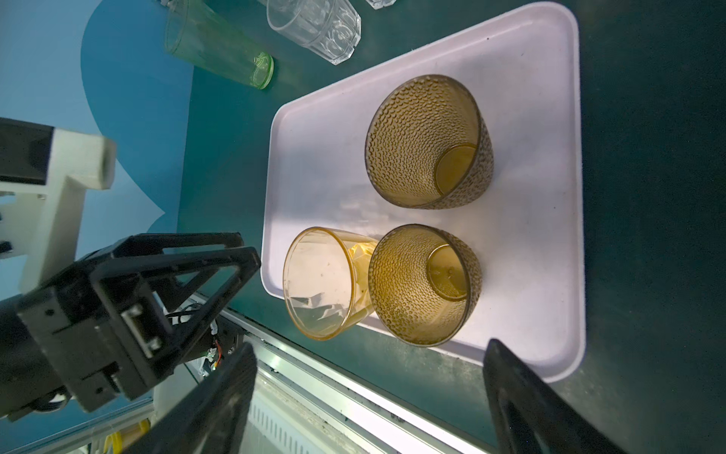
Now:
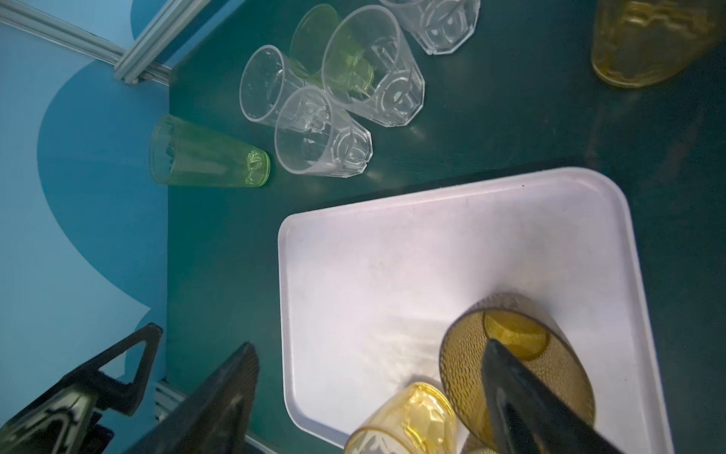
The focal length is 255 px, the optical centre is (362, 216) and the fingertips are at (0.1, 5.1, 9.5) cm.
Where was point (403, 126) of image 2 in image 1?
[390, 6]
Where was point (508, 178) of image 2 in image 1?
[473, 27]
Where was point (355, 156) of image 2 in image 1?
[344, 37]
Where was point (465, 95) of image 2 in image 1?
out of view
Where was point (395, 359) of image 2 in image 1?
[355, 224]
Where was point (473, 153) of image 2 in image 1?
[447, 17]
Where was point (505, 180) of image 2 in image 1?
[471, 30]
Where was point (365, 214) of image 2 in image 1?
[347, 95]
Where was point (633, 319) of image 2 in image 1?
[568, 148]
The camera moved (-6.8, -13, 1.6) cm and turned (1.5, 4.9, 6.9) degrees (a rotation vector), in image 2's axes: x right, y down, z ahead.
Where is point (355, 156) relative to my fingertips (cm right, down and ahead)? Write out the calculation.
Same point in image 1: (344, 37)
Lens distortion: small
With the camera's turn undone = (344, 37) rotated by (-1.5, -4.9, -6.9) degrees = (301, 49)
Disparity in y = 49 − 156 = -107 px
Pixels from centre = 49 − 216 = -167 px
Depth = (focal length × move down − pixels from centre × move ahead) / disparity = (255 × (-13) − (-167) × 1.6) / (-107) = (-3315 − (-267.2)) / (-107) = -3047.8 / (-107) = 28.5 cm
Right of the camera ≈ -0.8 cm
Down from the camera ≈ -6.2 cm
From the fingertips = (right, down, depth) − fingertips = (-0.8, -6.2, 28.5) − (0.1, 5.1, 9.5) = (-0.9, -11.3, 19.0) cm
Between the fingers? no
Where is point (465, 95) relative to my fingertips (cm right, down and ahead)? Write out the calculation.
Same point in image 1: out of view, so can't triangulate
Depth ≈ 25.9 cm
Right of the camera ≈ 10.5 cm
Down from the camera ≈ -11.4 cm
From the fingertips = (right, down, depth) − fingertips = (10.5, -11.4, 25.9) − (0.1, 5.1, 9.5) = (10.4, -16.5, 16.4) cm
Between the fingers? no
